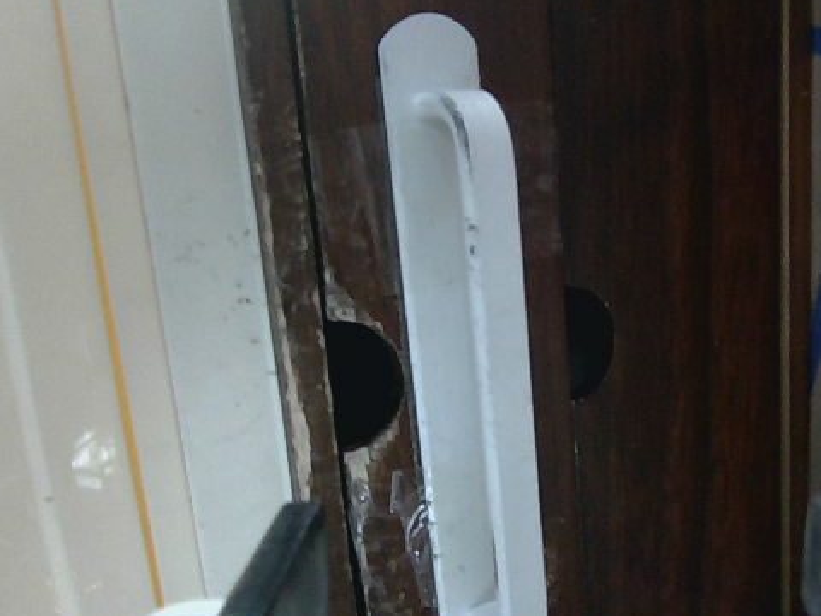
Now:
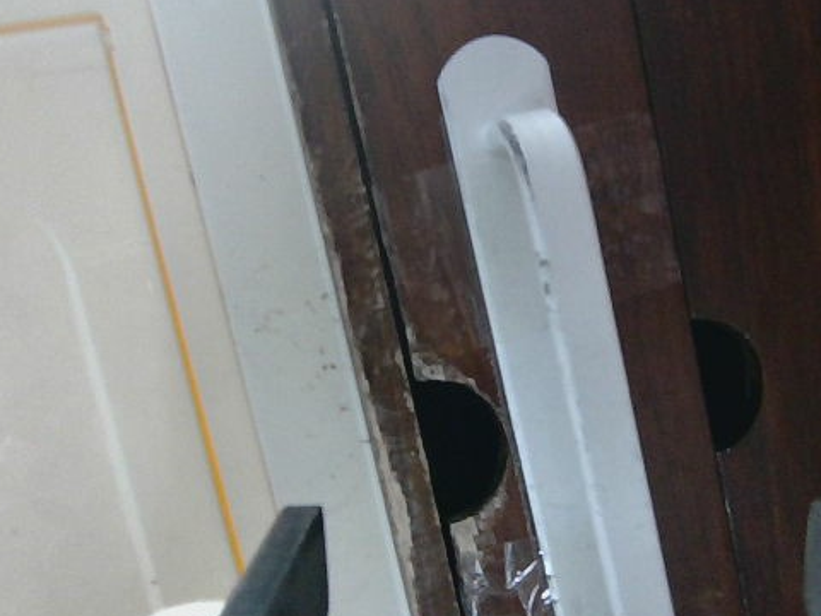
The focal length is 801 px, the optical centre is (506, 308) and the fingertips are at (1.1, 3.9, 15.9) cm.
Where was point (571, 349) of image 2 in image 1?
[487, 305]
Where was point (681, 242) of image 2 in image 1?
[565, 218]
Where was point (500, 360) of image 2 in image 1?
[407, 308]
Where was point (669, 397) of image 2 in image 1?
[540, 351]
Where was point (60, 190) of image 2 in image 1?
out of view
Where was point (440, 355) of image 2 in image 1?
[353, 298]
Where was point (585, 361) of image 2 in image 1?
[497, 317]
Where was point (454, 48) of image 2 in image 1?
[396, 19]
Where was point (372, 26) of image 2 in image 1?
out of view
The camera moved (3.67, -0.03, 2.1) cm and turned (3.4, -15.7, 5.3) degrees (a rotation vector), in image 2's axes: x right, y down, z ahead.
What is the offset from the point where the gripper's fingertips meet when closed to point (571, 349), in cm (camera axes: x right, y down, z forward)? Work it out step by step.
In image 1: (487, 305)
Lens distortion: small
Corrected for the turn = (487, 305) rotated by (-3.4, 15.7, -5.3) degrees = (713, 345)
Shift in x = 713 - 571 = 142 px
Pixels from centre = 713 - 506 = 207 px
Depth = (focal length * move right - pixels from centre * move ahead) / shift = (801 * 3.67 - 207 * 2.1) / 142 = (2939.67 - 434.7) / 142 = 2504.97 / 142 = 17.6 cm
Right of the camera = (x - centre x) * depth / focal length = (571 - 506) * 17.6 / 801 = 1.4 cm
Down from the camera = (y - centre y) * depth / focal length = (349 - 308) * 17.6 / 801 = 0.9 cm
From the fingertips = (right, down, depth) - fingertips = (1.4, 0.9, 17.6) - (1.1, 3.9, 15.9) = (0.3, -3.0, 1.7) cm
Is that point where the fingertips would close? no
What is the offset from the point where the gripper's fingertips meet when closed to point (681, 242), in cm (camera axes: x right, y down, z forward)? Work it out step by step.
In image 1: (565, 218)
Lens distortion: small
Corrected for the turn = (565, 218) rotated by (-3.4, 15.7, -5.3) degrees = (788, 246)
Shift in x = 788 - 681 = 107 px
Pixels from centre = 788 - 506 = 282 px
Depth = (focal length * move right - pixels from centre * move ahead) / shift = (801 * 3.67 - 282 * 2.1) / 107 = (2939.67 - 592.2) / 107 = 2347.47 / 107 = 21.9 cm
Right of the camera = (x - centre x) * depth / focal length = (681 - 506) * 21.9 / 801 = 4.8 cm
Down from the camera = (y - centre y) * depth / focal length = (242 - 308) * 21.9 / 801 = -1.8 cm
From the fingertips = (right, down, depth) - fingertips = (4.8, -1.8, 21.9) - (1.1, 3.9, 15.9) = (3.7, -5.7, 6.0) cm
Is that point where the fingertips would close? no
